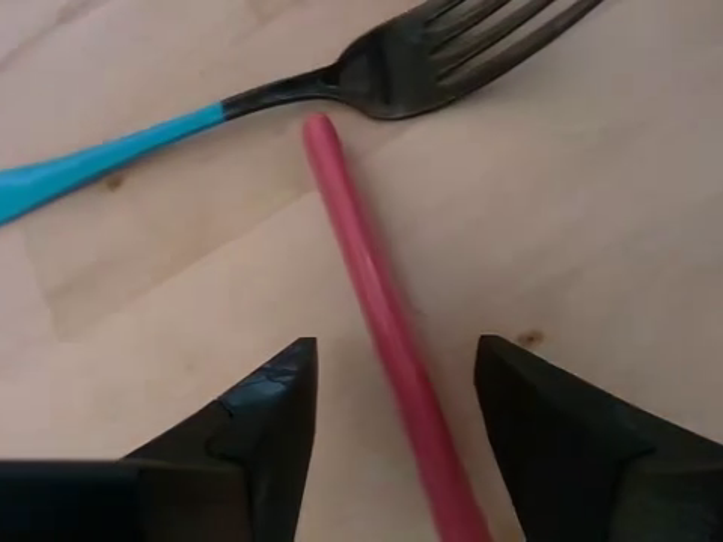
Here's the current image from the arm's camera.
(1) how much do we shift the wrist sideways to center the fingers on the fork near (411, 66)
[cm]
Solution: Right 0.6 centimeters
(2) How far is the fork near (411, 66) from me, looking through this camera in cm?
Solution: Approx. 11.9 centimeters
